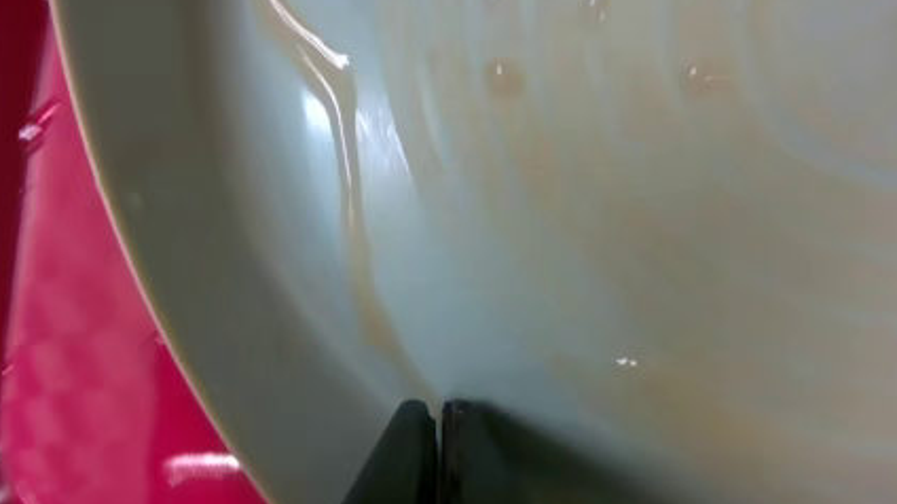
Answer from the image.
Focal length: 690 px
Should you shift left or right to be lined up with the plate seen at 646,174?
Right, that's it.

